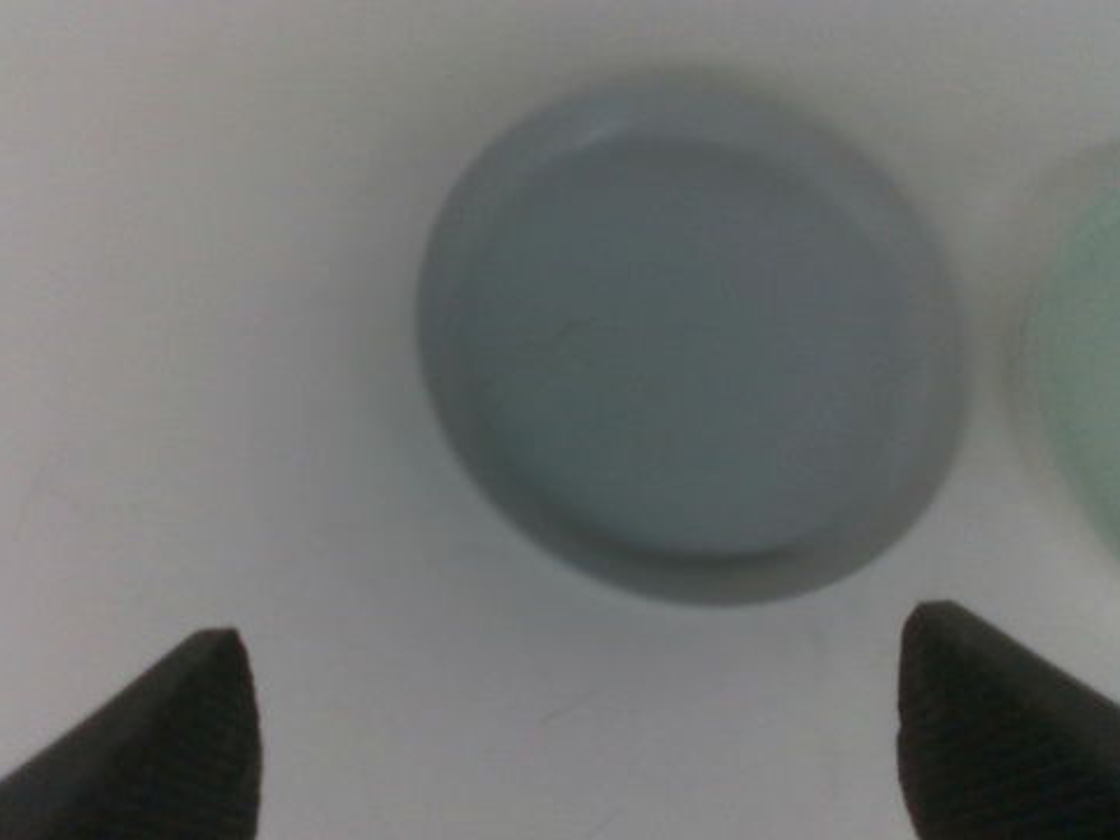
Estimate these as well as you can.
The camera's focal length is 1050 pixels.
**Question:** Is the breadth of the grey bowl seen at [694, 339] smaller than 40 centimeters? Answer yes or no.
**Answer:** yes

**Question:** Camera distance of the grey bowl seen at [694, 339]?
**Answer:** 35.0 centimeters

